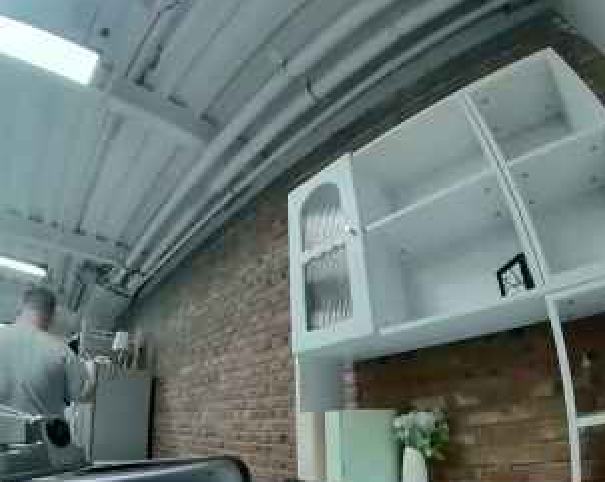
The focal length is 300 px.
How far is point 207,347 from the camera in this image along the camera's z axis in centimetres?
192.9

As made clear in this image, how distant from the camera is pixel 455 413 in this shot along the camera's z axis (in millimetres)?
754

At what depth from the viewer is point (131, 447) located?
1.924 metres

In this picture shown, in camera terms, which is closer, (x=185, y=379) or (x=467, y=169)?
(x=467, y=169)

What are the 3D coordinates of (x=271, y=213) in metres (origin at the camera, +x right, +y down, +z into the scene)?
(-0.193, -0.178, 1.948)

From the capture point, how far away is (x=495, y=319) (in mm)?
652

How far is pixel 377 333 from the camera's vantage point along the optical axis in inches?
29.26

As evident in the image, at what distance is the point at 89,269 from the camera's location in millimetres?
3465

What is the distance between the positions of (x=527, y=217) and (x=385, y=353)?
0.583 meters

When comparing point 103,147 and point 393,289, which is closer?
point 393,289

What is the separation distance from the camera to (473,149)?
1.029m

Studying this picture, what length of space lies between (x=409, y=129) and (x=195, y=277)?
2034 mm

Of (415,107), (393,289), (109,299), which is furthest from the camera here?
(109,299)

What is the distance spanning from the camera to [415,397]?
862 mm

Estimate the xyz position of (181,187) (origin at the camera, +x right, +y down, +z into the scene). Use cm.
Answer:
(-80.5, -39.1, 203.1)

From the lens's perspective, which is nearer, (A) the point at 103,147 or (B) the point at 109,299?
(A) the point at 103,147

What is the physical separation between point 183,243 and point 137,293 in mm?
1674

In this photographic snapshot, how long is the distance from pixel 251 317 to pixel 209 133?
4.128ft

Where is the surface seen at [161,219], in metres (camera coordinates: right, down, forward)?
(-1.073, -0.208, 2.264)

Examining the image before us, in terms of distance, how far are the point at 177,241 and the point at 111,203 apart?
81.6cm

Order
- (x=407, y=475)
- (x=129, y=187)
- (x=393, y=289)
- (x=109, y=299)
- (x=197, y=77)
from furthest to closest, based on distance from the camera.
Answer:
(x=109, y=299) > (x=129, y=187) > (x=197, y=77) > (x=393, y=289) > (x=407, y=475)

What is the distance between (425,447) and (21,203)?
3720 mm

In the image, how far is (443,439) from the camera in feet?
2.218
